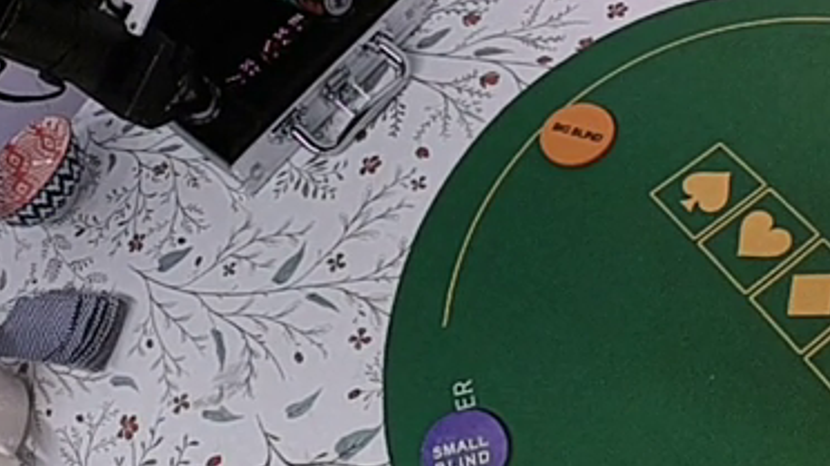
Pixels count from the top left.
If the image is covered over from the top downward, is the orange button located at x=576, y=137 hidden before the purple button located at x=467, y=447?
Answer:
yes
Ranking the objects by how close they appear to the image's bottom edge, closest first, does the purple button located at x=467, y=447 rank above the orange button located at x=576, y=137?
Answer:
yes
